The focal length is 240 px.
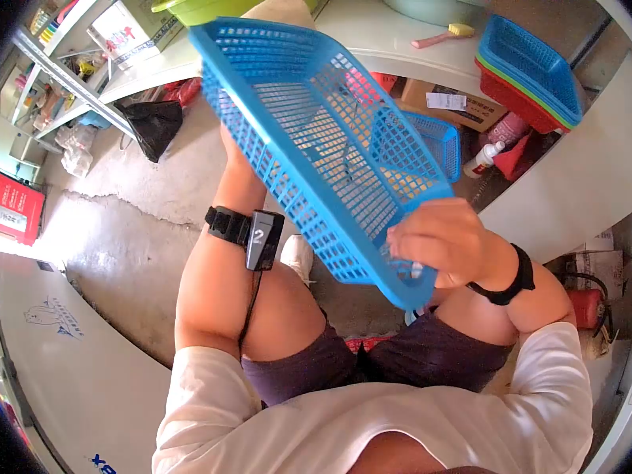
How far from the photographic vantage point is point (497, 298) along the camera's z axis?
0.221 metres

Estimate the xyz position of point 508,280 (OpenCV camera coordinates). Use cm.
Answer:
(21.2, 5.0, 20.3)

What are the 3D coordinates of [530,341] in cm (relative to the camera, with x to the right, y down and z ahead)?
(29.6, 14.9, 21.4)

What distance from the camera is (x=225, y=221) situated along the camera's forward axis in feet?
0.880

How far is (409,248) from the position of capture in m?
0.162

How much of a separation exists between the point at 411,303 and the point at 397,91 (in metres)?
0.752

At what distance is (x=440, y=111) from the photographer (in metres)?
0.651

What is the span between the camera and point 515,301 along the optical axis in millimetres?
251

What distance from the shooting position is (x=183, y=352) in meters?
0.240

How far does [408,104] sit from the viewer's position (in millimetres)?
662

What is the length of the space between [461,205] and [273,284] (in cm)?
25.5

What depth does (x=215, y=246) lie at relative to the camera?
0.267 m

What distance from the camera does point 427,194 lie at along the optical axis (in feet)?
0.908

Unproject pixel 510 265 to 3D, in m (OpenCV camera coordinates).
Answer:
(0.210, 0.032, 0.200)
